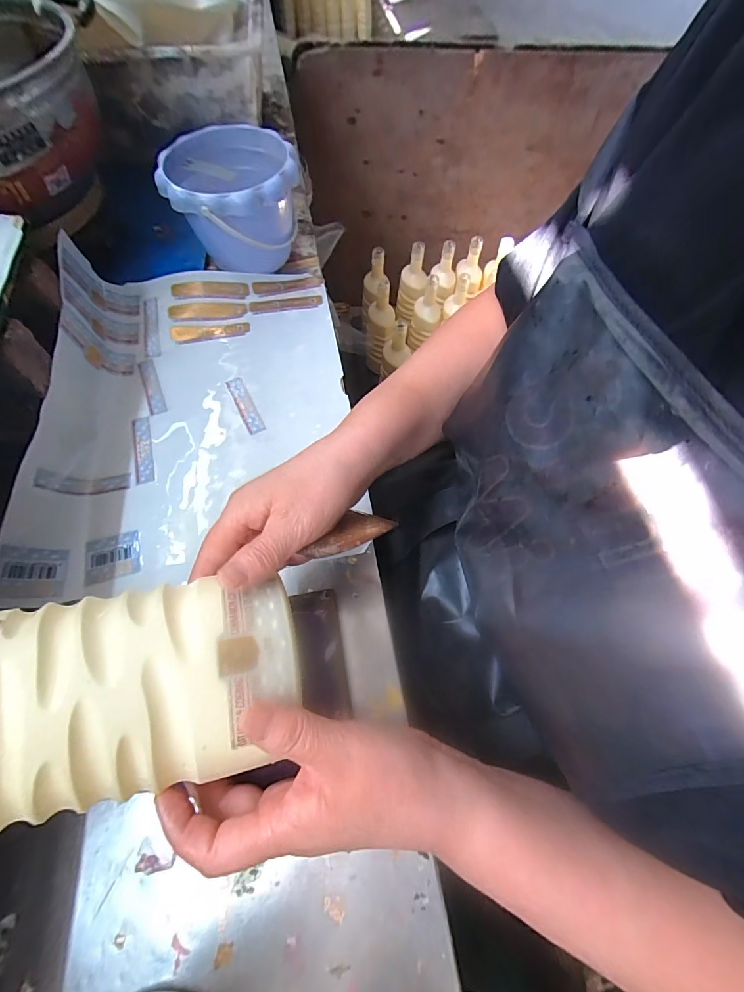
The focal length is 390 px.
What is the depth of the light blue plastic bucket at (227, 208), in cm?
49.7
